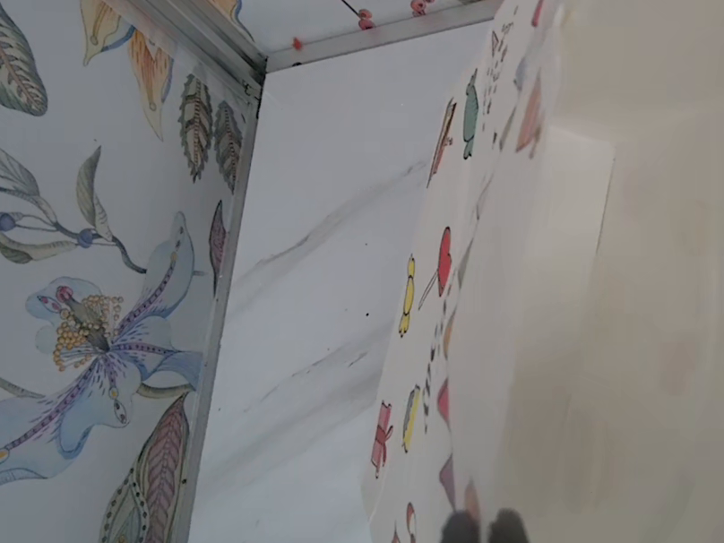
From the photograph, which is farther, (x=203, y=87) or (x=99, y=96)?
(x=203, y=87)

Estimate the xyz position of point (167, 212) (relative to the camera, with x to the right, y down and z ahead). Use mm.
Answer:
(-159, -50, 556)

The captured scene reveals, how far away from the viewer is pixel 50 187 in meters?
0.475

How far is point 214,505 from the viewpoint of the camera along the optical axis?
0.471 meters

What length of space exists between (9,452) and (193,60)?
1.076ft

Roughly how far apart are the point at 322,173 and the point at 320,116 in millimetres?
55

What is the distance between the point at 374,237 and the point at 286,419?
13.7 centimetres

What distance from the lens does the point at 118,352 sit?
51.4cm

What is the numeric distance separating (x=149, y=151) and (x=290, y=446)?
0.259 metres

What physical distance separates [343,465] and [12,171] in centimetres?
28.6

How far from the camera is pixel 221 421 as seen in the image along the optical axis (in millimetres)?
490

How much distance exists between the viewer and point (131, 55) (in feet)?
1.741

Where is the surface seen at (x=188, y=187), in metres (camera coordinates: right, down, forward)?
(-0.148, -0.073, 0.579)

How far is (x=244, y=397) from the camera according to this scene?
19.15 inches

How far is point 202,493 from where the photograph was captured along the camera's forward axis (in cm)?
48.0

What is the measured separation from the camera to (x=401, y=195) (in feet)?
1.537

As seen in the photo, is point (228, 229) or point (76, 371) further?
point (228, 229)

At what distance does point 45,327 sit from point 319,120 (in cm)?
24.3

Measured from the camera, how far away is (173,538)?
54.3 centimetres

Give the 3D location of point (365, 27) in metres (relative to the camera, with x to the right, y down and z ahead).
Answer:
(0.005, -0.215, 0.558)

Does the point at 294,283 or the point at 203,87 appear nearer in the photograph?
the point at 294,283
